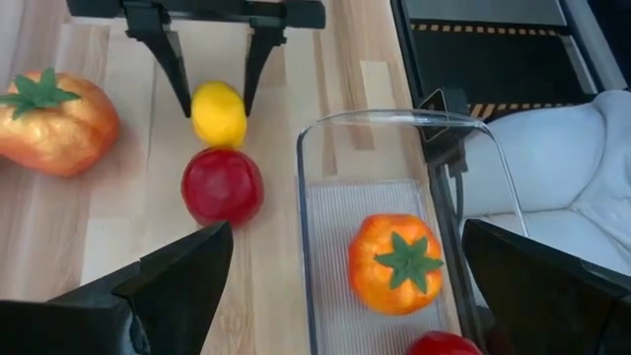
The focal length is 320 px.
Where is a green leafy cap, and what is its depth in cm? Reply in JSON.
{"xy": [408, 261], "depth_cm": 23.2}
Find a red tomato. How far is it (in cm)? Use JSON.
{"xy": [222, 180], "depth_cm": 23.6}
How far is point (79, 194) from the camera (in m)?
0.268
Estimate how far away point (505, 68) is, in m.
1.701
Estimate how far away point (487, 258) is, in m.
0.093
